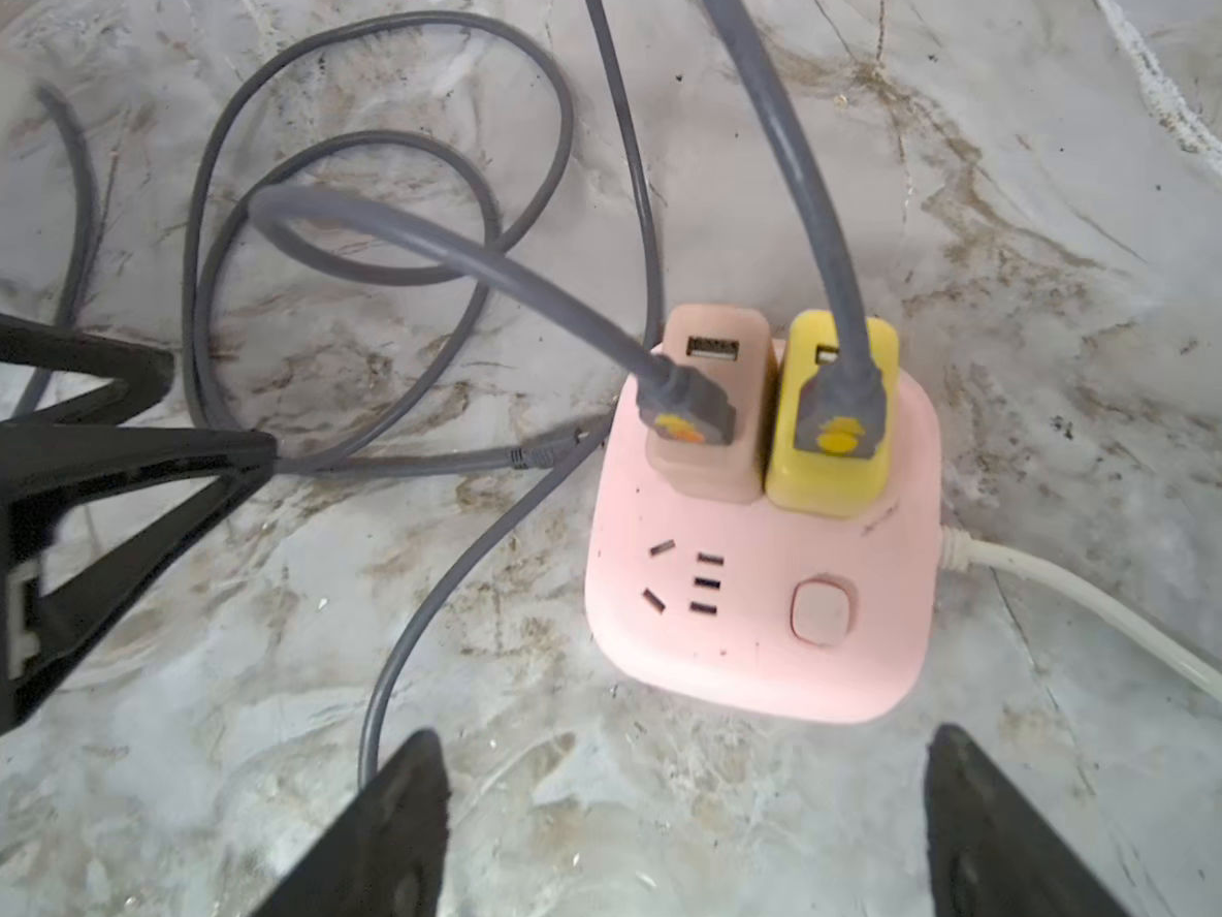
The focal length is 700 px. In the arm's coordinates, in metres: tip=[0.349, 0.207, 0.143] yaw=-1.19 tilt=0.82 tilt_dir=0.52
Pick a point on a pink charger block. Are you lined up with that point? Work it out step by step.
Pink charger block: at (760, 608)
Spot straight below the gripper: (741, 704)
Offset right in the picture ≈ 0.005 m
Offset up in the picture ≈ 0.023 m
Picture right, in the arm's axes = (cos(yaw), sin(yaw)) = (cos(-1.19), sin(-1.19)) = (0.372, -0.928)
Picture up, in the arm's axes = (-sin(yaw), cos(yaw)) = (0.928, 0.372)
Move = offset right × picture right + offset up × picture up = 0.005 × (0.372, -0.928) + 0.023 × (0.928, 0.372) = (0.023, 0.004) m
Target = tip + move = (0.349, 0.207) + (0.023, 0.004) = (0.372, 0.211) m
Length of the move = √(0.023² + 0.004²) = 0.023 m
Lined up (within 0.02 m)? 0.023 ≥ 0.02, so no
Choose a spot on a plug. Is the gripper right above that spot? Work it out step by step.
Plug: at (718, 337)
Spot straight below the gripper: (741, 704)
Offset right in the picture ≈ -0.002 m
Offset up in the picture ≈ 0.079 m
Picture right, in the arm's axes = (cos(yaw), sin(yaw)) = (cos(-1.19), sin(-1.19)) = (0.372, -0.928)
Picture up, in the arm's axes = (-sin(yaw), cos(yaw)) = (0.928, 0.372)
Move = offset right × picture right + offset up × picture up = -0.002 × (0.372, -0.928) + 0.079 × (0.928, 0.372) = (0.073, 0.031) m
Target = tip + move = (0.349, 0.207) + (0.073, 0.031) = (0.422, 0.238) m
Length of the move = √(0.073² + 0.031²) = 0.079 m
Lined up (within 0.02 m)? 0.079 ≥ 0.02, so no
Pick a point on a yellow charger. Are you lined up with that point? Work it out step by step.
Yellow charger: at (829, 483)
Spot straight below the gripper: (741, 704)
Offset right in the picture ≈ 0.023 m
Offset up in the picture ≈ 0.046 m
Picture right, in the arm's axes = (cos(yaw), sin(yaw)) = (cos(-1.19), sin(-1.19)) = (0.372, -0.928)
Picture up, in the arm's axes = (-sin(yaw), cos(yaw)) = (0.928, 0.372)
Move = offset right × picture right + offset up × picture up = 0.023 × (0.372, -0.928) + 0.046 × (0.928, 0.372) = (0.051, -0.004) m
Target = tip + move = (0.349, 0.207) + (0.051, -0.004) = (0.400, 0.203) m
Length of the move = √(0.051² + (-0.004)²) = 0.051 m
Lined up (within 0.02 m)? 0.051 ≥ 0.02, so no
